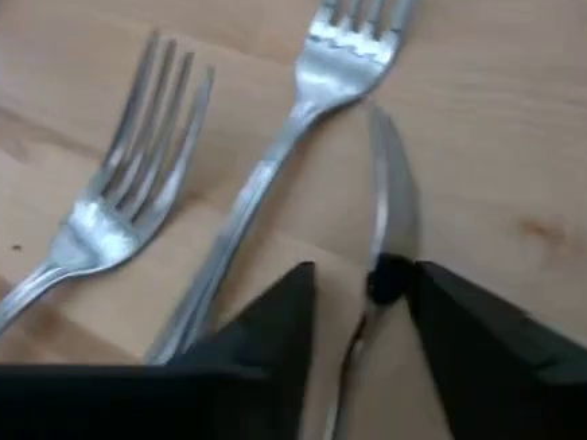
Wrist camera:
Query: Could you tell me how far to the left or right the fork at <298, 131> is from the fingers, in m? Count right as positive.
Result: -0.017
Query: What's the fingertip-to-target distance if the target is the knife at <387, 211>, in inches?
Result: 0.8
